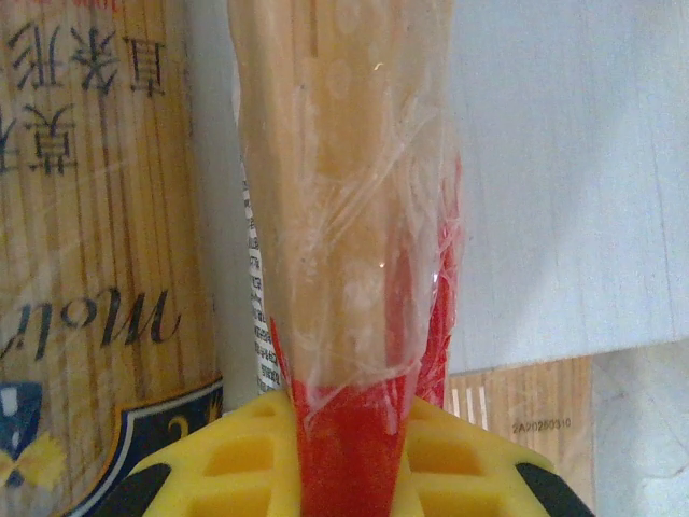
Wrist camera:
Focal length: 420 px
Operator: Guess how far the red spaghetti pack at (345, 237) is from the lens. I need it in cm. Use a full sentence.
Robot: The range from the camera to the red spaghetti pack at (345, 237) is 6.1 cm.
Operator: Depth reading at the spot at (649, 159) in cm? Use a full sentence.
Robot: From the lens, the spot at (649, 159) is about 14.6 cm away.
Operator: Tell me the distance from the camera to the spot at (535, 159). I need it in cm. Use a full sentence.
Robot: The camera is separated from the spot at (535, 159) by 13.8 cm.
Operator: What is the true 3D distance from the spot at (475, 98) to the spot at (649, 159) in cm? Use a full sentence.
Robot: The vector from the spot at (475, 98) to the spot at (649, 159) has a length of 6.8 cm.
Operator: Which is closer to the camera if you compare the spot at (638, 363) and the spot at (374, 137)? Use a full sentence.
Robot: Depth-wise, of the spot at (638, 363) and the spot at (374, 137), the nearer is the spot at (374, 137).
